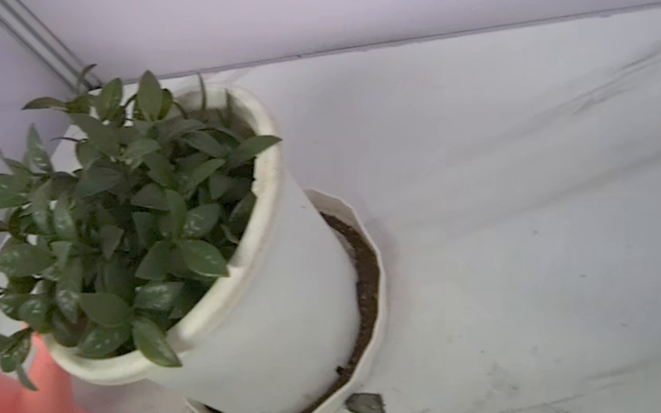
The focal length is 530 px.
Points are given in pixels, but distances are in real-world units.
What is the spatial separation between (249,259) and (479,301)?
0.158m

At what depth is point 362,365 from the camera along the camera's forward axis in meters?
0.324

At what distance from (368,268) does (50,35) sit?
0.575 meters

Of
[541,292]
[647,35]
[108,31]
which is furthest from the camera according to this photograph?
[108,31]

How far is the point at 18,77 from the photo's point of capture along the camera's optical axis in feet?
2.156

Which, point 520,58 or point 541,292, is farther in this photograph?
point 520,58

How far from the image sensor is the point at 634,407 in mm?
284

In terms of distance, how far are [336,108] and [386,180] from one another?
0.091 meters

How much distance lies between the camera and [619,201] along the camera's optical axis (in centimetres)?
33.0

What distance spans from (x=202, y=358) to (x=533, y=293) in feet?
0.596

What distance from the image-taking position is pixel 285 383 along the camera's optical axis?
1.005ft

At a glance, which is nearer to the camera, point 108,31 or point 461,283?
point 461,283

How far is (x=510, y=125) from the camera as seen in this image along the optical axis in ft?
1.252

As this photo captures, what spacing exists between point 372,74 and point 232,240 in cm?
26.7

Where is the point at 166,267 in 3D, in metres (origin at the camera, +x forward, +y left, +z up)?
(0.228, 0.073, -0.025)

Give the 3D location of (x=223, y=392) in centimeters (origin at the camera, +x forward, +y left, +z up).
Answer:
(29.3, 6.0, -9.3)

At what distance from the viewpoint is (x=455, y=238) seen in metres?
0.359

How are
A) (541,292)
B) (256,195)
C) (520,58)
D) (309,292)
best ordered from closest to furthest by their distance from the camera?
(256,195)
(309,292)
(541,292)
(520,58)

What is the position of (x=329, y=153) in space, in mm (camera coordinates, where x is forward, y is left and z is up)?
(440, 4, 42)

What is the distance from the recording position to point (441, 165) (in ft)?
1.274

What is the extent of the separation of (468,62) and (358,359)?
22.1 centimetres

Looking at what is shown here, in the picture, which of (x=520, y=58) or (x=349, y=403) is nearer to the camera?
(x=349, y=403)

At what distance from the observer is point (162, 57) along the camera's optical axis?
2.065 ft
